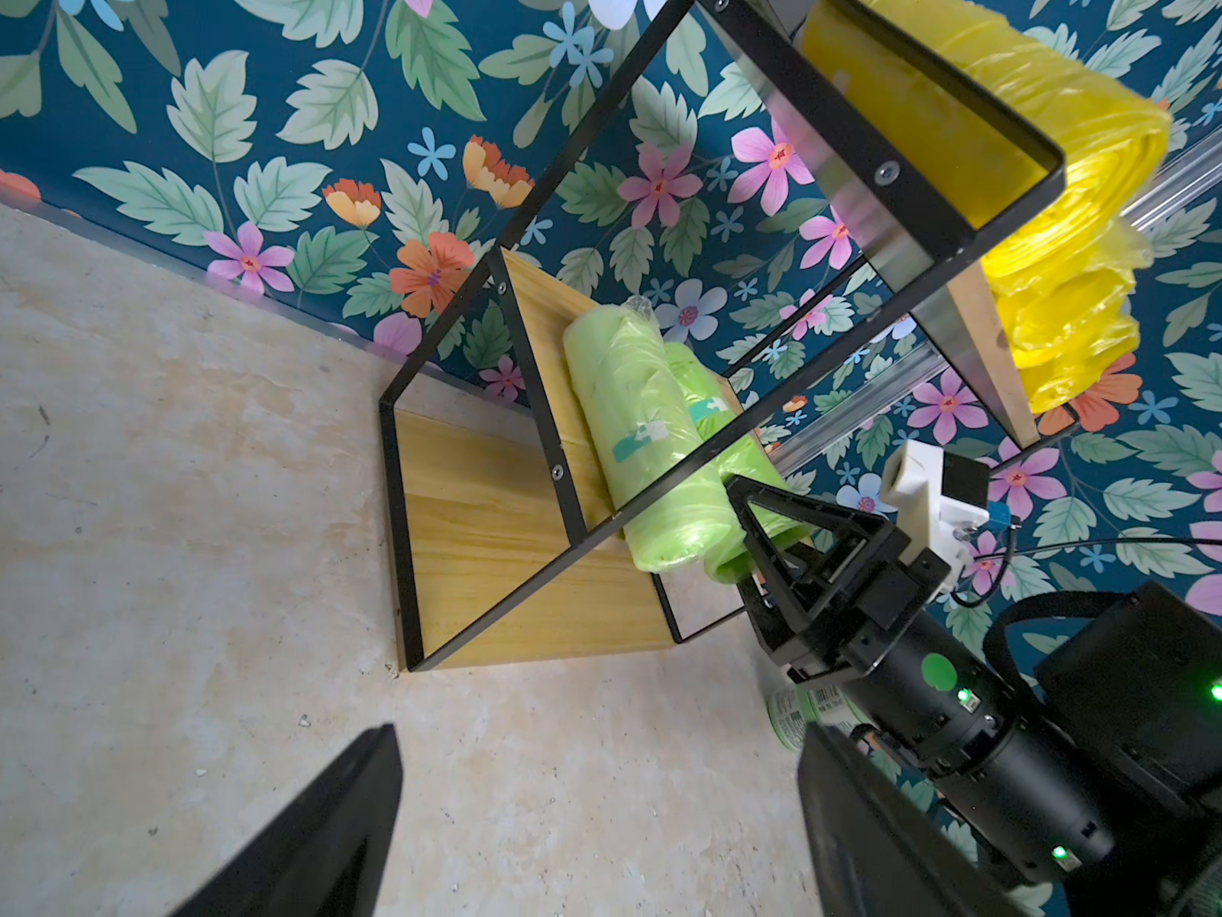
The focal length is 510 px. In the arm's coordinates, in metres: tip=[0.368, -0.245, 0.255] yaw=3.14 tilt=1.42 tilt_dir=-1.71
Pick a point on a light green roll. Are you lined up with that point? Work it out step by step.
Light green roll: at (627, 390)
Spot straight below the gripper: below the image
Error right in the image: about 0.033 m
Error up in the image: about 0.184 m
Image right, in the arm's axes = (cos(yaw), sin(yaw)) = (cos(3.14), sin(3.14)) = (-1.000, 0.002)
Image up, in the arm's axes = (-sin(yaw), cos(yaw)) = (-0.002, -1.000)
Move = error right * image right + error up * image up = 0.033 * (-1.000, 0.002) + 0.184 * (-0.002, -1.000) = (-0.033, -0.184) m
New position = tip + move = (0.368, -0.245) + (-0.033, -0.184) = (0.335, -0.429) m
Length of the move = sqrt((-0.033)^2 + (-0.184)^2) = 0.187 m
Lined up (within 0.02 m)? 0.187 >= 0.02, so no
